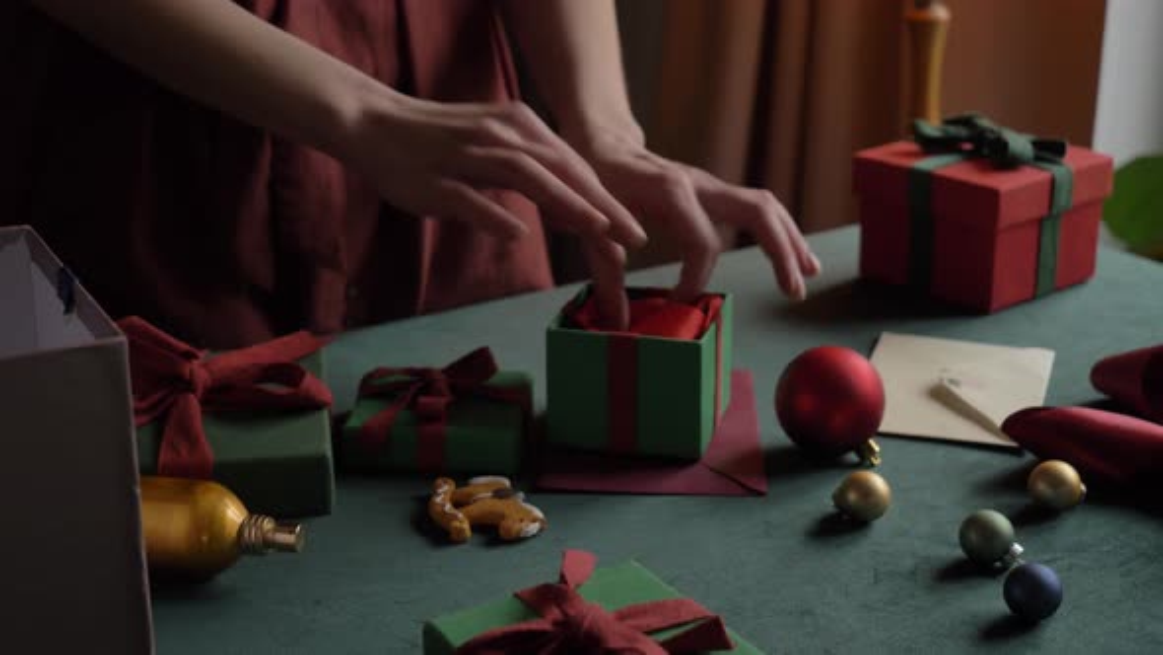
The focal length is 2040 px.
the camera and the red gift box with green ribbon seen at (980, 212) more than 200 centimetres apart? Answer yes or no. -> no
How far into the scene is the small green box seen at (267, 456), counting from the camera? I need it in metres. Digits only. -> 1.088
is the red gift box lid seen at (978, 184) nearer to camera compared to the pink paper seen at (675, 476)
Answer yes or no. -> no
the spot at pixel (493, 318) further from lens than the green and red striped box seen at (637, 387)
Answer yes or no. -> yes
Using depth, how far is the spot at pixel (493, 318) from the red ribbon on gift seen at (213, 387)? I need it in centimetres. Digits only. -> 29.0
